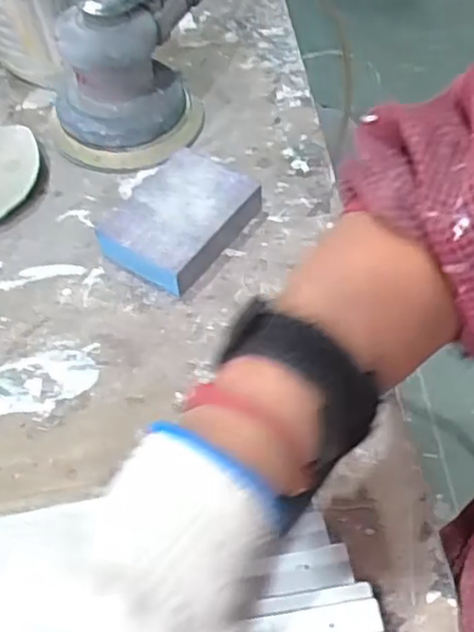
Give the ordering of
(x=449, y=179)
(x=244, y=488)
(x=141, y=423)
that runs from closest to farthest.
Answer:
(x=244, y=488) → (x=449, y=179) → (x=141, y=423)

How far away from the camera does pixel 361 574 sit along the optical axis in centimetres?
34.7

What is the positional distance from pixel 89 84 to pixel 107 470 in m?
0.29

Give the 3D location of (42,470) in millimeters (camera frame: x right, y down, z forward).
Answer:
(-113, 90, 395)

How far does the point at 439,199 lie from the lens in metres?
0.23

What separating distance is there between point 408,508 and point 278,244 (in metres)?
0.21

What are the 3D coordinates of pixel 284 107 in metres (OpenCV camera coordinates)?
(0.039, -0.167, 0.566)

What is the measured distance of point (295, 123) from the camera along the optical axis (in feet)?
1.82

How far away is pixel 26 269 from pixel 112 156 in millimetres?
112

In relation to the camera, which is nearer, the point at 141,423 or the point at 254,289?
the point at 141,423

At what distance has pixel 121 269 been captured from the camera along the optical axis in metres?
0.48

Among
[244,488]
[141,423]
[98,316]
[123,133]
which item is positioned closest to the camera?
[244,488]

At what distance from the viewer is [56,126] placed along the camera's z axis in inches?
22.09

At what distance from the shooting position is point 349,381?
0.787 feet

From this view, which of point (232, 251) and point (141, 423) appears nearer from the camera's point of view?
point (141, 423)

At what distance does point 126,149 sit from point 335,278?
31.9cm

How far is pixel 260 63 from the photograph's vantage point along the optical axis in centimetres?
60.8

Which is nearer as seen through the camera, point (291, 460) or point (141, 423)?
point (291, 460)

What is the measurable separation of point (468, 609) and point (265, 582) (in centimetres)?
10.2

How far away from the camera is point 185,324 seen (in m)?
0.45

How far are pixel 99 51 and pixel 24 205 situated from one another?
12.1 centimetres

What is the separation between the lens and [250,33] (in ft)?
2.08

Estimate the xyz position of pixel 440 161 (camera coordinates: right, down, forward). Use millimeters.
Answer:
(72, -54, 242)
